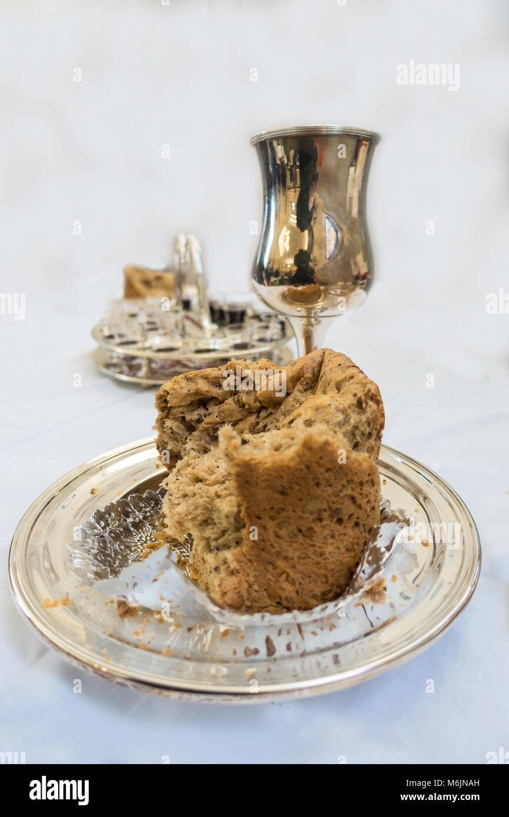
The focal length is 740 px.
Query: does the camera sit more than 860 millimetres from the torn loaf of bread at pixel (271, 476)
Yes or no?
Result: no
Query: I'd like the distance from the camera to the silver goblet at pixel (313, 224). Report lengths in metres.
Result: Around 0.56 metres.
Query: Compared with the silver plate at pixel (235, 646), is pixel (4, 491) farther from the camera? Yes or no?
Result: yes
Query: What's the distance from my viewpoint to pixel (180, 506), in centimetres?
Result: It's 40 centimetres away.
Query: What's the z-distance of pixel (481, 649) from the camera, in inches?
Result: Close to 15 inches.
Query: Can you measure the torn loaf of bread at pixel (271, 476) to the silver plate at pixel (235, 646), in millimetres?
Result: Looks like 79 millimetres.
